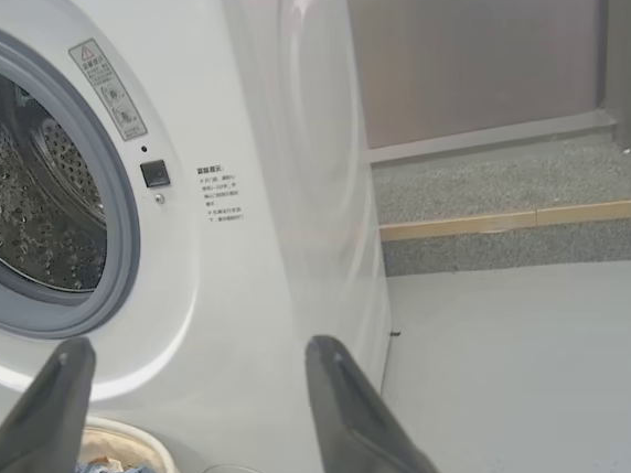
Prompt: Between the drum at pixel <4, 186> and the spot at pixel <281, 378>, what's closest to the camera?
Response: The spot at pixel <281, 378>.

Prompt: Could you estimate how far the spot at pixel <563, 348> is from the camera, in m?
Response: Around 0.894m.

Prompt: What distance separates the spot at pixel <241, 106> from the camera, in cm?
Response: Around 39.3cm.

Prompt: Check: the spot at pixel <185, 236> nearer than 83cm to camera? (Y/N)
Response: Y.

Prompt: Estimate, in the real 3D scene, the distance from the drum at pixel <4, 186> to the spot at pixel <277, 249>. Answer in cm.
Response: Around 43.0cm.

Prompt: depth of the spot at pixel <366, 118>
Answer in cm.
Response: Around 143.7cm.

